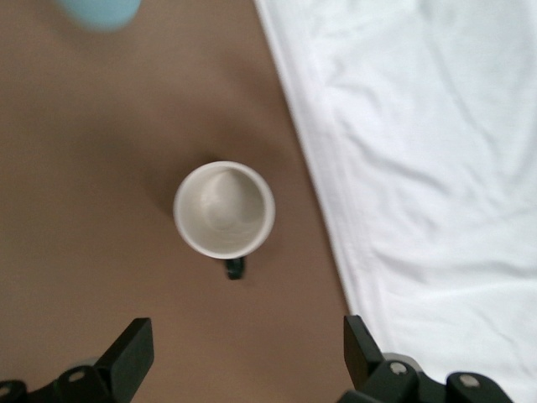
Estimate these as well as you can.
Edge to edge, how wide is the cup @ [224, 209]?

10.9 cm

What's the depth to the white cloth @ [411, 94]?

38.7 cm

